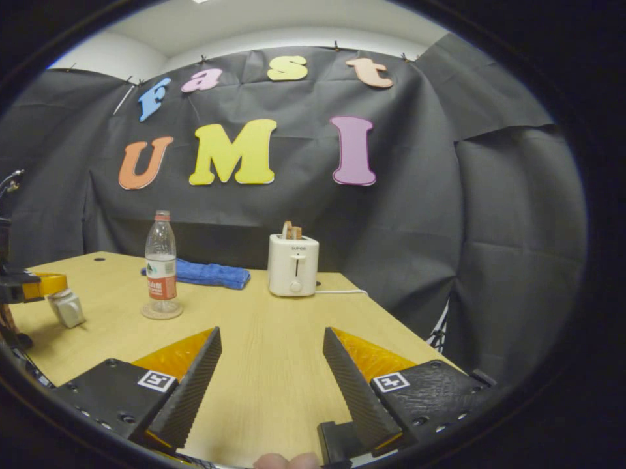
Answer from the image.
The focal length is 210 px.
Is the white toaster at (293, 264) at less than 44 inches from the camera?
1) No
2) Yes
2
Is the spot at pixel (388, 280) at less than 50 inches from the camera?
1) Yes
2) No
1
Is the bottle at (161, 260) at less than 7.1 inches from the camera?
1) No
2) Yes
1
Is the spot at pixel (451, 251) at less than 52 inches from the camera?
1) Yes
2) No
1
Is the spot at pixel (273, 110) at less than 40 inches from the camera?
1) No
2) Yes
2
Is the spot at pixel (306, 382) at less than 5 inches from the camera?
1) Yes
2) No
2
